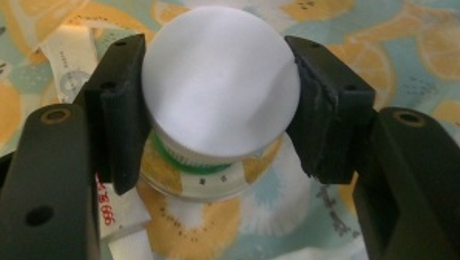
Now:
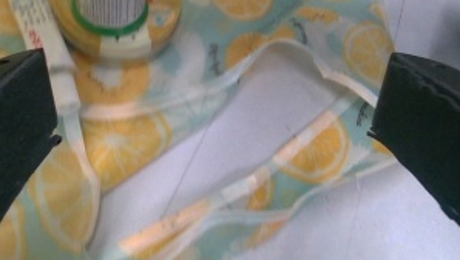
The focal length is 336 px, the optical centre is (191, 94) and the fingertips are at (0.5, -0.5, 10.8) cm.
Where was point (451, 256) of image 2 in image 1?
out of view
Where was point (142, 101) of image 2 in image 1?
out of view
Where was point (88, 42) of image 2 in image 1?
[168, 177]
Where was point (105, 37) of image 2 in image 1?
[188, 176]
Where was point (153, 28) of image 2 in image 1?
[249, 161]
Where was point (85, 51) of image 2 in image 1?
[163, 190]
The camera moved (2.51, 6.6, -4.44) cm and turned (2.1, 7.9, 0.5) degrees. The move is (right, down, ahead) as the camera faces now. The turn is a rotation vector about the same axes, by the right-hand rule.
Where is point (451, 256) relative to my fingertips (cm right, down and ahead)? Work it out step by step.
Same point in image 1: out of view, so can't triangulate
Estimated depth ≈ 18.1 cm
Right of the camera ≈ 14.2 cm
Down from the camera ≈ 8.8 cm
Offset = (right, down, depth) - fingertips = (14.2, 8.8, 18.1) - (0.5, -0.5, 10.8) = (13.7, 9.3, 7.3) cm
Is that point where the fingertips would close? no
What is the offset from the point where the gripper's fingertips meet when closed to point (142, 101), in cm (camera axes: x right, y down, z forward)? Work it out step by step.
Same point in image 1: out of view, so can't triangulate
Estimated depth ≈ 18.3 cm
Right of the camera = (x - centre x) × depth / focal length = (142 - 191) × 18.3 / 336 = -2.7 cm
Down from the camera = (y - centre y) × depth / focal length = (101 - 94) × 18.3 / 336 = 0.4 cm
Offset = (right, down, depth) - fingertips = (-2.7, 0.4, 18.3) - (0.5, -0.5, 10.8) = (-3.2, 0.9, 7.5) cm
Is that point where the fingertips would close? no
